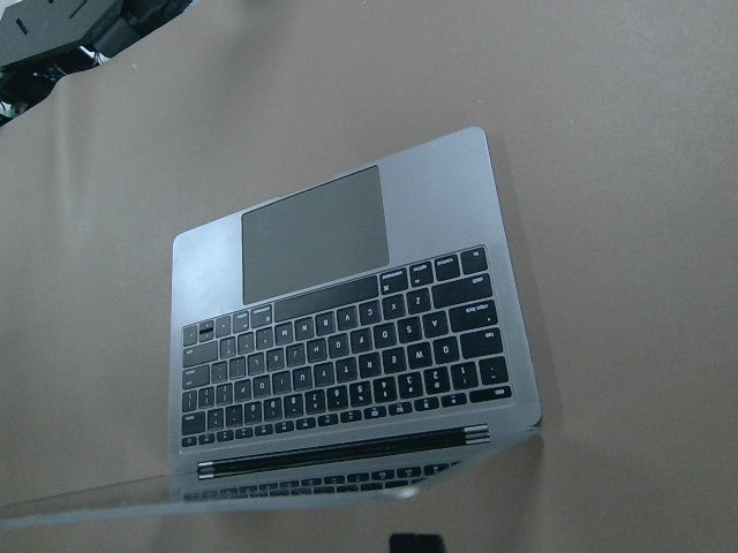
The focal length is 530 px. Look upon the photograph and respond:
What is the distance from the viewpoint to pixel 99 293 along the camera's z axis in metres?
0.55

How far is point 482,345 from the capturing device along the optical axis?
13.42 inches

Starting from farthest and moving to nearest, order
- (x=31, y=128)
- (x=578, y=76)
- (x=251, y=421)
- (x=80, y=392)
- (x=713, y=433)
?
(x=31, y=128), (x=80, y=392), (x=251, y=421), (x=578, y=76), (x=713, y=433)

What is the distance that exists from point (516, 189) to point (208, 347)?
27.8cm

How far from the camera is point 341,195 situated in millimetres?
425

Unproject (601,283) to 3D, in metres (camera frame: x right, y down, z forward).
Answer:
(0.141, 0.006, 0.327)

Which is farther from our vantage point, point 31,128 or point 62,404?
point 31,128

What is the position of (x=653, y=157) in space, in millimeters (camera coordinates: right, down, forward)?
(176, -73, 332)

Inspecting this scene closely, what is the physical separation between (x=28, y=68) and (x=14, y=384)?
49.3 centimetres

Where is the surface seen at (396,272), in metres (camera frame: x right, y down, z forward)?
(0.018, -0.002, 0.383)

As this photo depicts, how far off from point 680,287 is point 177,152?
0.47m

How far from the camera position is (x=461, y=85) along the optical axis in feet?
1.35

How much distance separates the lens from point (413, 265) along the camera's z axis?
378mm

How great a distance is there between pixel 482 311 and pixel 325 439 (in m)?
0.14

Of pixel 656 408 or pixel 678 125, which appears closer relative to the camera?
pixel 656 408

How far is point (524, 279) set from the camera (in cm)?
34.9

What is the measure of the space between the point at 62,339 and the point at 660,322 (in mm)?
553

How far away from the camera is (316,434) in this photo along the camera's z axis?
38.1 cm

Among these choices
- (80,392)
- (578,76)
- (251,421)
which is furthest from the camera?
(80,392)

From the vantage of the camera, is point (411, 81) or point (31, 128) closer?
point (411, 81)

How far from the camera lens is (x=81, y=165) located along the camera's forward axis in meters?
0.63

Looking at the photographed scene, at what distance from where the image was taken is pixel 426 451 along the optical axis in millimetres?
336

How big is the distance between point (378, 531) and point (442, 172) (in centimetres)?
25.1
